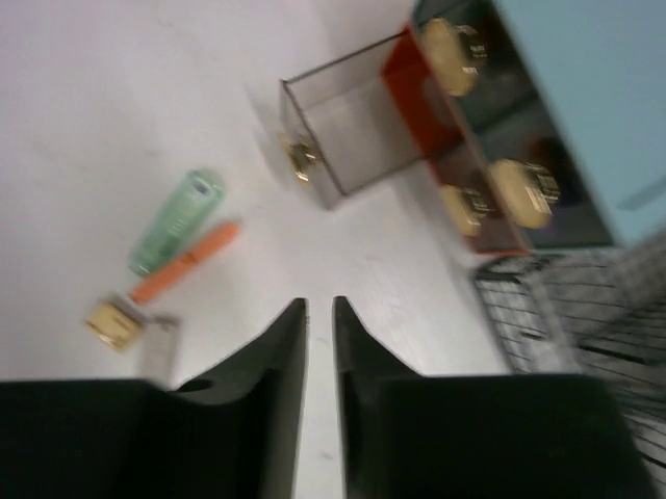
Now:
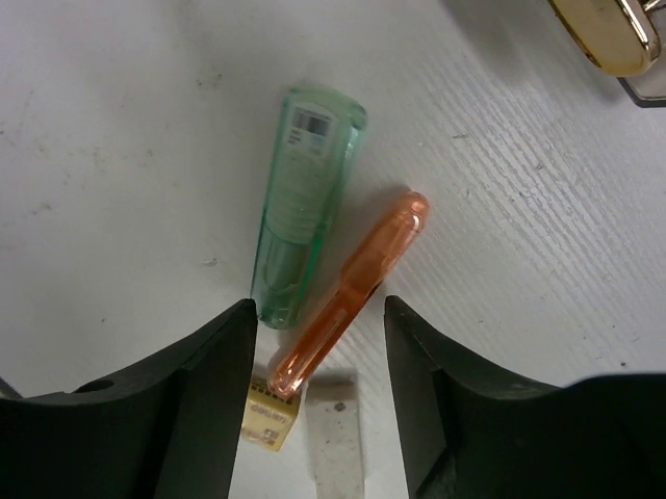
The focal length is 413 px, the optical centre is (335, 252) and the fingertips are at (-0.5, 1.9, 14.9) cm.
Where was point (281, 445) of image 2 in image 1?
[125, 349]
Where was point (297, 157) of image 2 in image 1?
[189, 200]
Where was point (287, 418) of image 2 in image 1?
[134, 330]
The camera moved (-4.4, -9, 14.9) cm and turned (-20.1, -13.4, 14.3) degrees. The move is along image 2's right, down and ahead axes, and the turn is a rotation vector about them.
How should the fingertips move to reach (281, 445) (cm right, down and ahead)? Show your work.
Same point in image 1: (125, 349)
Lens distortion: small
With the camera's turn undone = (125, 349) rotated by (20.1, 13.4, -14.3) degrees = (250, 233)
Parallax in y = 233 - 445 = -212 px
Pixels from centre = 233 - 252 = -19 px
Depth = (focal length * move down - pixels from centre * move ahead) / parallax = (413 * (-9) - (-19) * 14.9) / (-212) = (-3717 - (-283.1)) / (-212) = -3433.9 / (-212) = 16.2 cm
Right of the camera = (x - centre x) * depth / focal length = (281 - 335) * 16.2 / 413 = -2.1 cm
Down from the camera = (y - centre y) * depth / focal length = (445 - 252) * 16.2 / 413 = 7.6 cm
Offset = (right, down, depth) - fingertips = (-2.1, 7.6, 16.2) - (-0.5, 1.9, 14.9) = (-1.6, 5.7, 1.3) cm
Between the fingers? no
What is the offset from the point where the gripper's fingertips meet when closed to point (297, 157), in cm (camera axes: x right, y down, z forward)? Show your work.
Same point in image 1: (189, 200)
Lens distortion: small
With the camera's turn undone = (189, 200) rotated by (20.1, 13.4, -14.3) degrees = (255, 77)
Parallax in y = 77 - 157 = -80 px
Pixels from centre = 77 - 252 = -175 px
Depth = (focal length * move down - pixels from centre * move ahead) / parallax = (413 * (-9) - (-175) * 14.9) / (-80) = (-3717 - (-2607.5)) / (-80) = -1109.5 / (-80) = 13.9 cm
Right of the camera = (x - centre x) * depth / focal length = (297 - 335) * 13.9 / 413 = -1.3 cm
Down from the camera = (y - centre y) * depth / focal length = (157 - 252) * 13.9 / 413 = -3.2 cm
Offset = (right, down, depth) - fingertips = (-1.3, -3.2, 13.9) - (-0.5, 1.9, 14.9) = (-0.8, -5.1, -1.0) cm
Between the fingers? no
